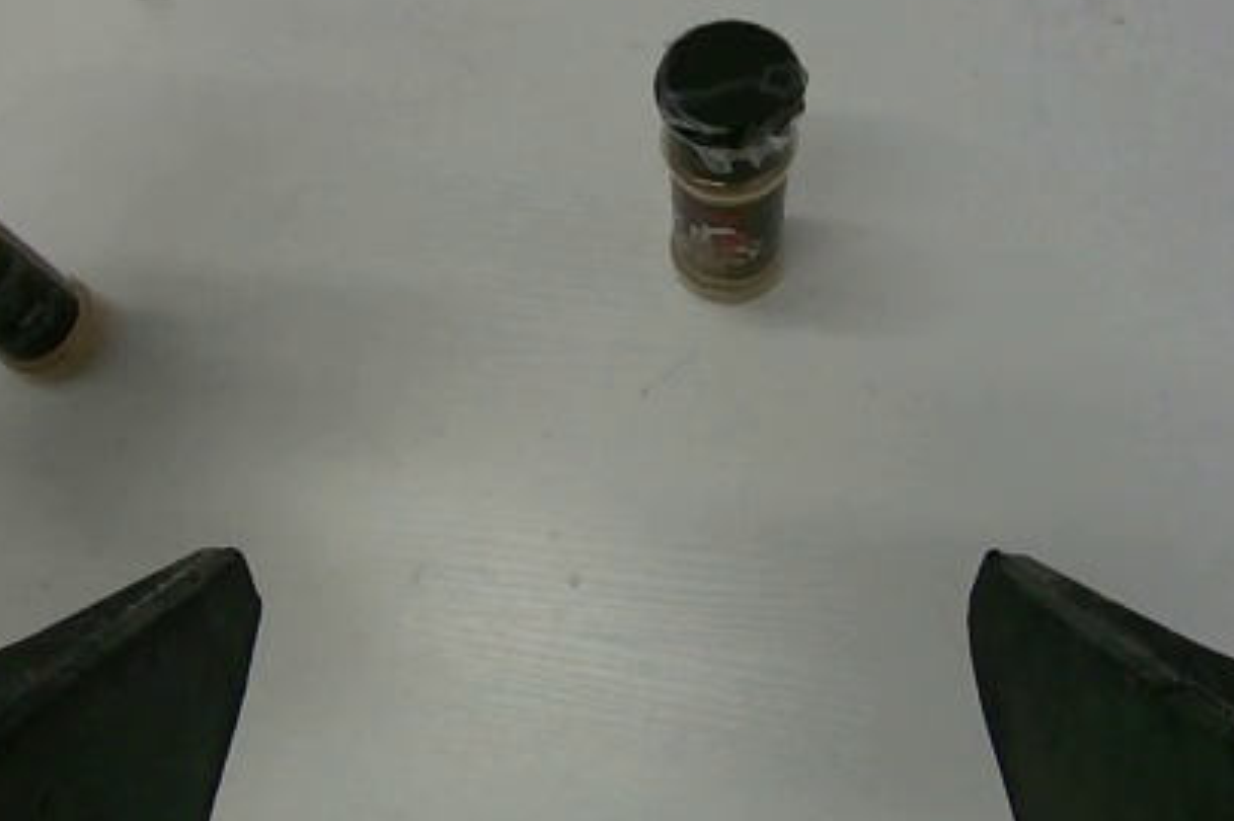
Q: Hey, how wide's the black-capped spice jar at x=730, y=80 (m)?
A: 0.037
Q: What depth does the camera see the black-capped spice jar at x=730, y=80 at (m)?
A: 0.322
